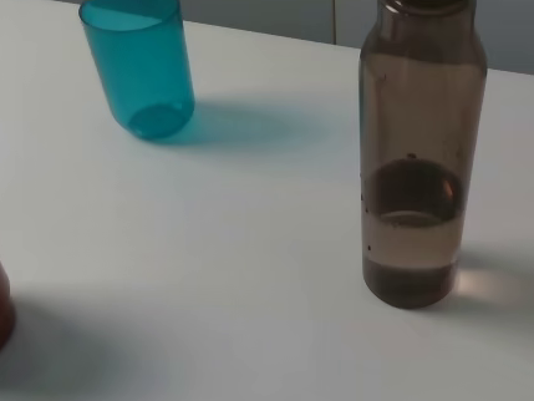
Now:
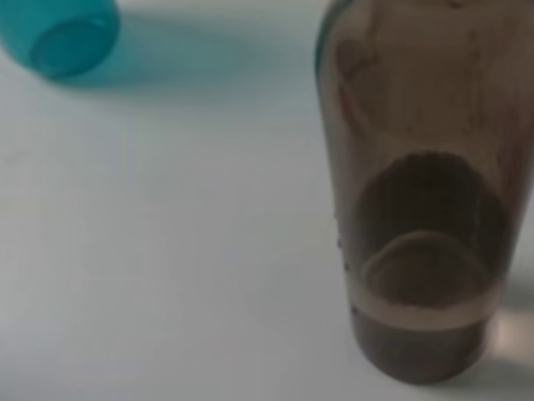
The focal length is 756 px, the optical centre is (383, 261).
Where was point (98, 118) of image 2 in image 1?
[175, 165]
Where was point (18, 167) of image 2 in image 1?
[121, 194]
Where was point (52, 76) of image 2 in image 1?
[141, 140]
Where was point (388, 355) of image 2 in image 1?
[390, 284]
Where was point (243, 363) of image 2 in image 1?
[290, 302]
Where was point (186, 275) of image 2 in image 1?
[245, 254]
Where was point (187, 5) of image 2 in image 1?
[231, 99]
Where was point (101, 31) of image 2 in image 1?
[179, 109]
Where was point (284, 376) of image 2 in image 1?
[318, 308]
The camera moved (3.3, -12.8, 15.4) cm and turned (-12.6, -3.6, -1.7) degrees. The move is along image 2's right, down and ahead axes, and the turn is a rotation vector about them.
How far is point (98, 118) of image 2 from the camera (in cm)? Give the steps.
Match in image 1: (175, 165)
Lens distortion: small
Corrected for the turn = (175, 165) rotated by (12.6, 3.6, 1.7) degrees = (221, -15)
Shift in y = -15 - 118 = -133 px
Pixels from centre = -15 - 261 = -276 px
Depth = (focal length * move down - pixels from centre * move ahead) / shift = (756 * (-12.8) - (-276) * 15.4) / (-133) = (-9676.8 - (-4250.4)) / (-133) = -5426.4 / (-133) = 40.8 cm
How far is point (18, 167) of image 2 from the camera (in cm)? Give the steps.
Match in image 1: (121, 194)
Lens distortion: small
Corrected for the turn = (121, 194) rotated by (12.6, 3.6, 1.7) degrees = (167, 16)
Shift in y = 16 - 167 = -151 px
Pixels from centre = 16 - 261 = -245 px
Depth = (focal length * move down - pixels from centre * move ahead) / shift = (756 * (-12.8) - (-245) * 15.4) / (-151) = (-9676.8 - (-3773)) / (-151) = -5903.8 / (-151) = 39.1 cm
